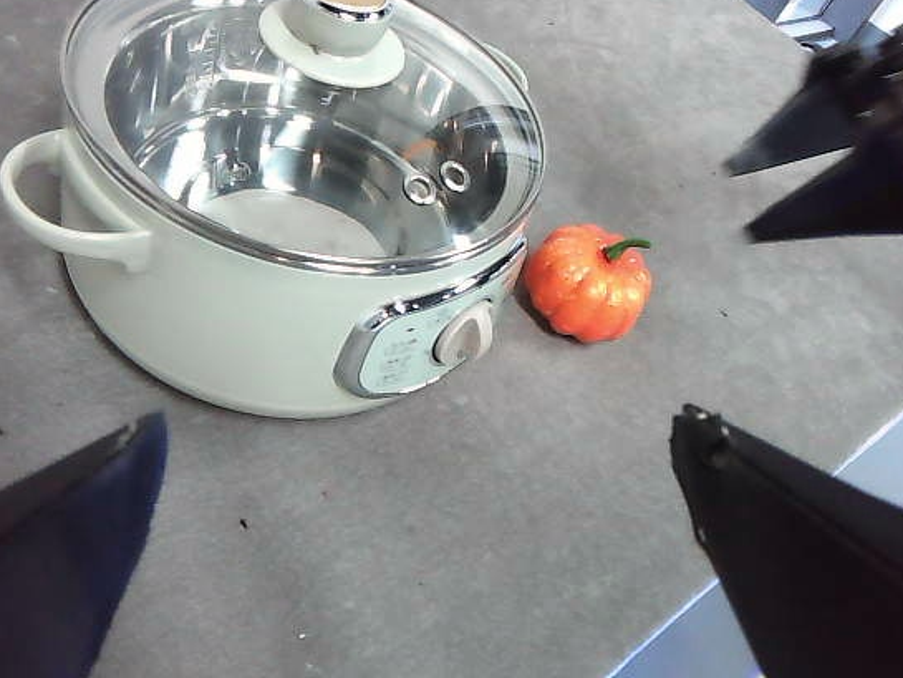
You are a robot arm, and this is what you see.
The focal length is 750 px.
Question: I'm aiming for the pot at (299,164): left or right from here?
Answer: Left.

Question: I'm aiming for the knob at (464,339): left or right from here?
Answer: Right.

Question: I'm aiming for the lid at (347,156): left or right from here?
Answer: Left.

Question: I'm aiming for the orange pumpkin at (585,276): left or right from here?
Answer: Right.

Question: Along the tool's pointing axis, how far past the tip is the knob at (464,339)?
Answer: About 8.5 inches.

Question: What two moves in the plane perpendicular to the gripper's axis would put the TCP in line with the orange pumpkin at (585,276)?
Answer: Right: 4.1 inches, then down: 3.7 inches.

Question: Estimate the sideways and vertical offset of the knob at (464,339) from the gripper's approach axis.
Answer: Right: 0.8 inches, then down: 3.2 inches.

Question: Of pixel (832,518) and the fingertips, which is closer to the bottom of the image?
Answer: Pixel (832,518).

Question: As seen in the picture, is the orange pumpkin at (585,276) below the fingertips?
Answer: No.

